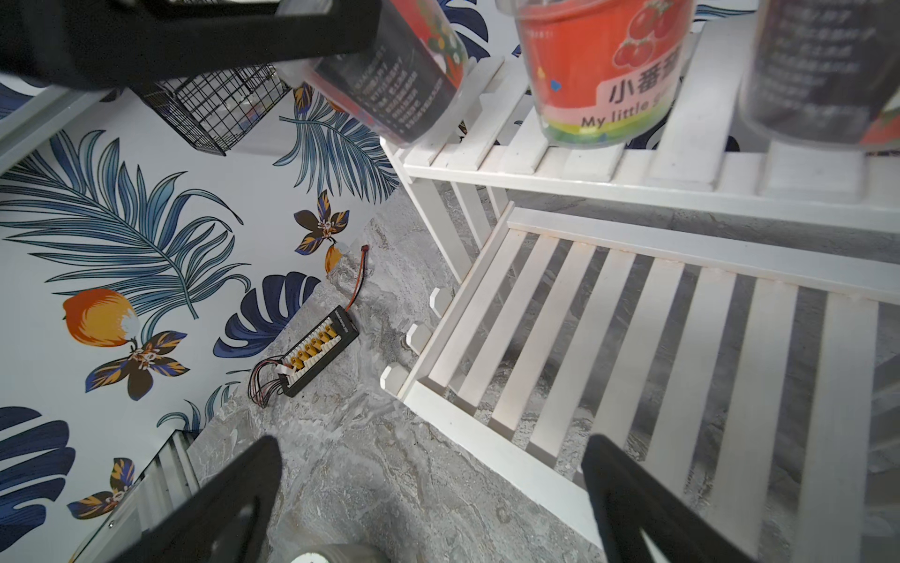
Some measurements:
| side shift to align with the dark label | Left 20 millimetres. |
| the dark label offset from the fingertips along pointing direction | 86 millimetres. |
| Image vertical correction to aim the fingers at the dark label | Up. |
